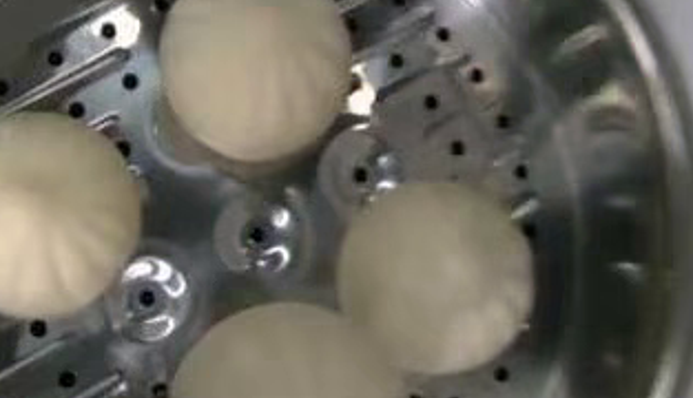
distance camera point (160, 111)
Approximately 0.291 meters.
Could you estimate how far point (138, 264) is from the camera?
Approximately 0.282 meters.
From this vantage point, how far off is point (193, 228)?
Approximately 0.289 meters.
Looking at this photo, what's the depth of point (658, 299)?
Approximately 0.263 meters.
Point (532, 171) — depth?
Approximately 0.323 meters.
